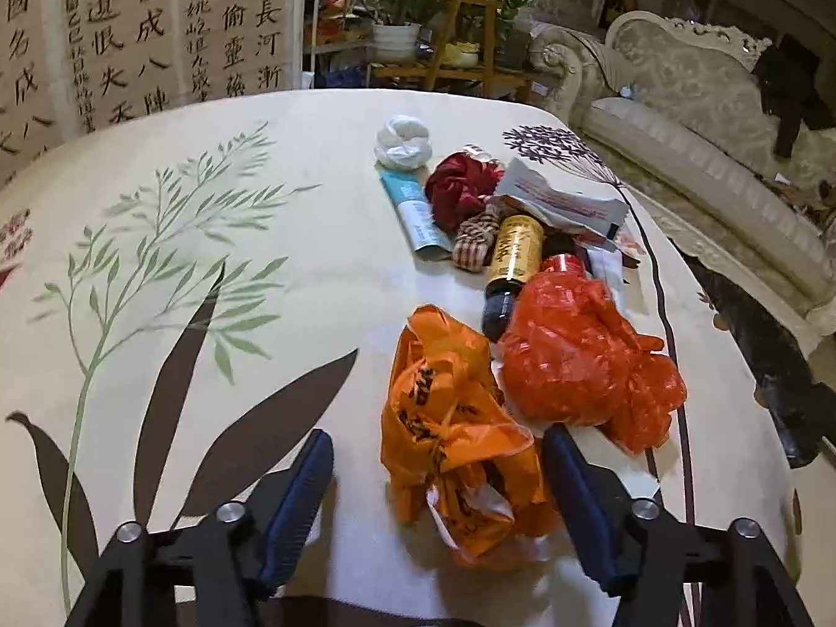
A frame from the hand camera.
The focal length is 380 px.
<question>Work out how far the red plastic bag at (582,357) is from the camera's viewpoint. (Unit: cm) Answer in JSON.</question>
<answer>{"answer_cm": 10.9}</answer>
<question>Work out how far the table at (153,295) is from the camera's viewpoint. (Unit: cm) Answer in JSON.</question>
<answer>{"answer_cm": 15.4}</answer>
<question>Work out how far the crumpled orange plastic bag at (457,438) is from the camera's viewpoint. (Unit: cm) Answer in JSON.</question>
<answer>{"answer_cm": 9.5}</answer>
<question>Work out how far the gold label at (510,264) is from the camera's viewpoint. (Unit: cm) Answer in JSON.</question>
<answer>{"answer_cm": 16.7}</answer>
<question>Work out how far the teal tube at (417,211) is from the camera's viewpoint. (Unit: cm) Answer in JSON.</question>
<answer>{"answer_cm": 20.1}</answer>
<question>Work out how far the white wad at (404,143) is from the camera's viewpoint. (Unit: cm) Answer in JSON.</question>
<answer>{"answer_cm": 23.2}</answer>
